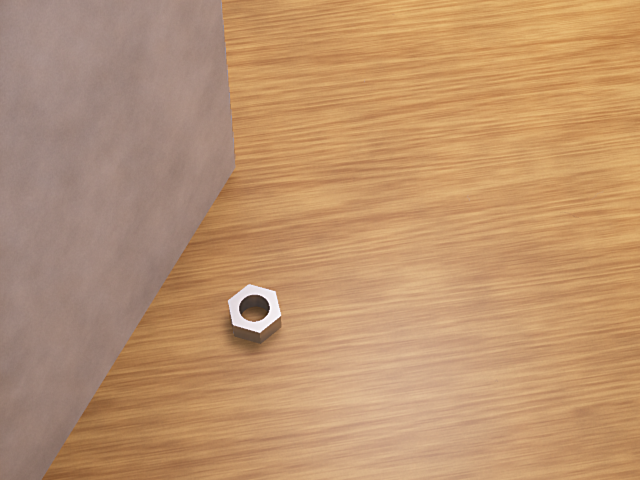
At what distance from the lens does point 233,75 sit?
2.753 feet

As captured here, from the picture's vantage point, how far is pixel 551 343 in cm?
72.1

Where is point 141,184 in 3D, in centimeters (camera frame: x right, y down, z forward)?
(-10.6, -3.3, 64.0)

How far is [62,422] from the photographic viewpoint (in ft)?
2.18

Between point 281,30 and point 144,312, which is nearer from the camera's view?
point 144,312

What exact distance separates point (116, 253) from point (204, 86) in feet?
0.39

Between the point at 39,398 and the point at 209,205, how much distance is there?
20.8cm

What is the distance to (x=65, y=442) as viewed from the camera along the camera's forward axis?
67.9cm

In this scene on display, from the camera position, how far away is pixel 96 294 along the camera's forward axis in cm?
63.8

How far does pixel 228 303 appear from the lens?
2.342ft

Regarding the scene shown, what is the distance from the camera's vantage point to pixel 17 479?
24.85 inches

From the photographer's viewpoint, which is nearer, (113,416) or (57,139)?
(57,139)

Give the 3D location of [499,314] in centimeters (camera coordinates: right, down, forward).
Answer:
(12.2, 5.0, 73.2)

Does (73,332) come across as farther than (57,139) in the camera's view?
Yes

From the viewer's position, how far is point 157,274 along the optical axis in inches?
28.47

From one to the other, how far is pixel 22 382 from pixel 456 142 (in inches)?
14.77

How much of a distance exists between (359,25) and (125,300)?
1.047ft

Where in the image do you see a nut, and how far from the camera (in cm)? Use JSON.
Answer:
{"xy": [254, 300], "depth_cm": 72.5}
